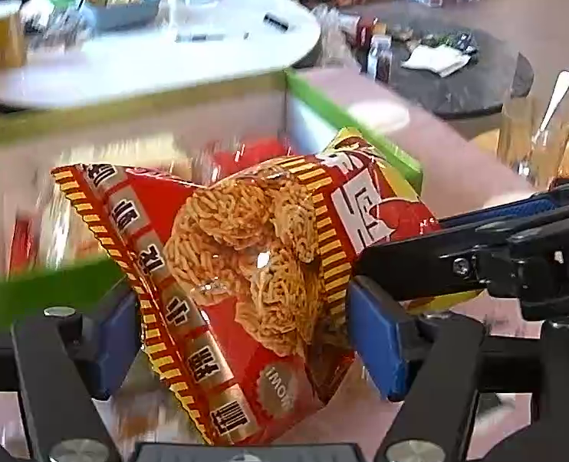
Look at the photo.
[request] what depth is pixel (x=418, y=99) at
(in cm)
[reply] 105.9 centimeters or so.
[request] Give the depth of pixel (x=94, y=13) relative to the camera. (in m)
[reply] The camera is 1.087 meters from pixel (x=94, y=13).
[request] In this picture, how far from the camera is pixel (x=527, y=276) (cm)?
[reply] It's 12.5 centimeters away.
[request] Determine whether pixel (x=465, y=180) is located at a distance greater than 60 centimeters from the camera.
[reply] No.
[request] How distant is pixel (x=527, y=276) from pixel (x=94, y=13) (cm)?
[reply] Around 115.6 centimeters, point to point.
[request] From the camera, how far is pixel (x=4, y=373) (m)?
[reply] It's 0.090 meters away.
